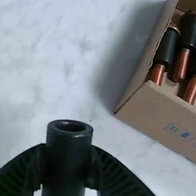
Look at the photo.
point (132, 72) to the black sleeve near (66, 172) straight line (inches) = 5.7
sensor-to-black sleeve near (66, 172) distance (inches) = 4.7
Euclidean point (41, 77)–point (139, 20) (inches) = 4.5
point (173, 18) depth estimate (inches) = 10.8
distance camera to point (132, 72) (inches) = 9.7
point-to-point distance point (159, 163)–point (20, 117) (inches) = 4.2
lens-to-point (44, 16) distance (inches) = 9.9
farther item, point (159, 163) vs point (139, 20) = point (139, 20)
